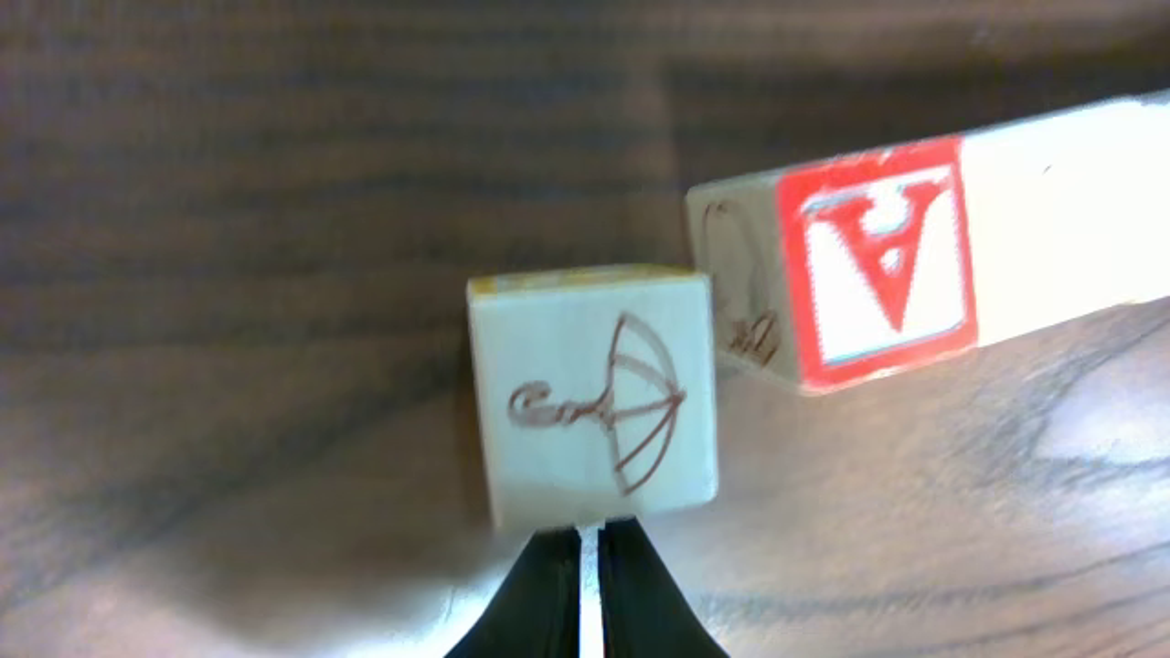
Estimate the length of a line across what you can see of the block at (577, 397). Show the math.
Real size: about 3.0 cm
Edge pixels: (479, 406), (714, 385)
Size in the image = sqrt((714 - 479)^2 + (406 - 385)^2) = 236 px
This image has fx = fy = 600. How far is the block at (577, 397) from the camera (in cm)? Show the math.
Depth = focal length * real size / size in the image = 600 * 3.0 / 236 = 7.6 cm
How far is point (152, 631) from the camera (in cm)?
9.4
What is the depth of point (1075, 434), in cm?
13.1
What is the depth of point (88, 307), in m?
0.09
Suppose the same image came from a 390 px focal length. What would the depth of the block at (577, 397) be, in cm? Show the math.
Depth = focal length * real size / size in the image = 390 * 3.0 / 236 = 5.0 cm
